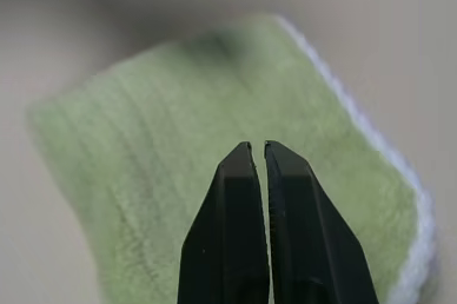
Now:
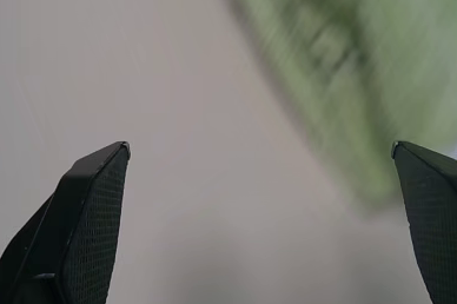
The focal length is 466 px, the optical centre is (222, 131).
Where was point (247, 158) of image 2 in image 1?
out of view
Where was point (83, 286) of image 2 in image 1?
on the gripper
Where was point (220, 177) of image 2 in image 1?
out of view
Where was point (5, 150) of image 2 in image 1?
out of view
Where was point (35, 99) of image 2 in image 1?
out of view
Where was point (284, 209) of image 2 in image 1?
out of view
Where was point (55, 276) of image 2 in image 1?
on the gripper
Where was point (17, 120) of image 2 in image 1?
out of view
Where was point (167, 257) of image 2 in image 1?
out of view
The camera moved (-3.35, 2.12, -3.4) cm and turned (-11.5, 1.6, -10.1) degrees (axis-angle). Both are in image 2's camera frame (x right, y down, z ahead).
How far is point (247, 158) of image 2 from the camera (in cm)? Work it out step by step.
Same point in image 1: out of view, so can't triangulate
Depth ≈ 24.7 cm
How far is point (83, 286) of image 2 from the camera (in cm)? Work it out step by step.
Same point in image 1: it moves with the camera, so can't triangulate
Depth ≈ 9.0 cm
